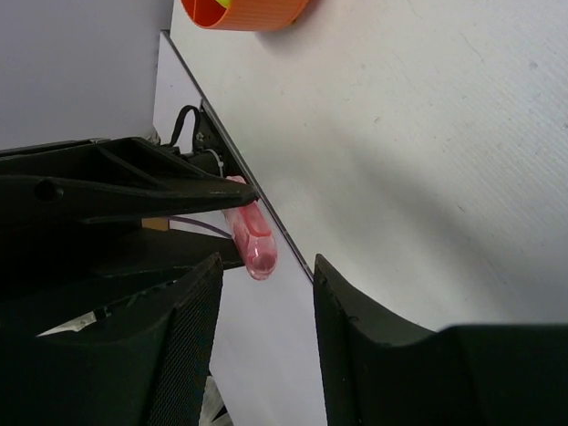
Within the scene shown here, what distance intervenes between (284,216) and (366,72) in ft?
0.70

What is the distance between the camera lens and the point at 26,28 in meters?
0.56

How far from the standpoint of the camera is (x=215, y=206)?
15.6 cm

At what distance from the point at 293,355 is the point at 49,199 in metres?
0.46

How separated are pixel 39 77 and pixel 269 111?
462 mm

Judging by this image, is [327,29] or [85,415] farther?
[327,29]

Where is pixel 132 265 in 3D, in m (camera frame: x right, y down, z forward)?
(-0.067, 0.023, 0.156)

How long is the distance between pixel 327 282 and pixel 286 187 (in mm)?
348

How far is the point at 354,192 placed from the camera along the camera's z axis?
14.08 inches

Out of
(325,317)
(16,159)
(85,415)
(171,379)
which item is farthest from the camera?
(16,159)

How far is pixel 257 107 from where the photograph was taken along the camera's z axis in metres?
0.47

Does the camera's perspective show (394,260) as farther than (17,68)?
No

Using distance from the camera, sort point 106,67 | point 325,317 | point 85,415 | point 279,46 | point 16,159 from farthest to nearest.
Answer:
1. point 106,67
2. point 279,46
3. point 16,159
4. point 325,317
5. point 85,415

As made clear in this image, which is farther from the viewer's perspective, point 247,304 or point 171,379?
point 247,304

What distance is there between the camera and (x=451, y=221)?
27.8cm

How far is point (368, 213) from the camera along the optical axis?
13.67 inches

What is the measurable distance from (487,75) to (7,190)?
0.886 ft

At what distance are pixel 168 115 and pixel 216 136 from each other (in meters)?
0.23

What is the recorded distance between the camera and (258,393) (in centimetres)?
68.9

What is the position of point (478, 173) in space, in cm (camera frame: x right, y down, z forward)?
(13.8, -2.8, 25.4)

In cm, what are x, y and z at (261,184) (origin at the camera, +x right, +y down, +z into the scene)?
(-3.2, -3.9, 50.0)

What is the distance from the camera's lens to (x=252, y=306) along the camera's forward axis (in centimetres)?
61.3

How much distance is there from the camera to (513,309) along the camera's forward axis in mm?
253
